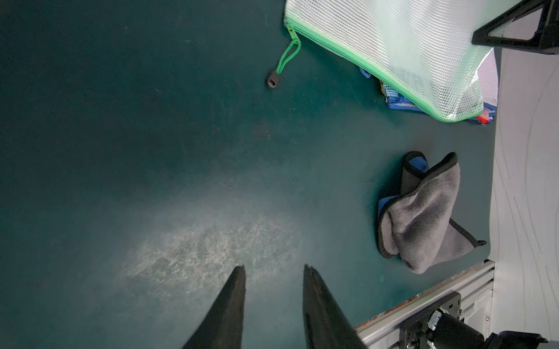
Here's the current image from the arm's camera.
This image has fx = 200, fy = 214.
### Distance of the document bag at column 408, row 54 from camera < 59 cm? Reply YES or NO.
YES

### What is the distance between the camera and the grey cloth at column 423, row 217?
Its depth is about 28.3 cm.

### Out of pixel column 187, row 313 and pixel column 382, row 297, which is closer in?
The closer one is pixel column 187, row 313.

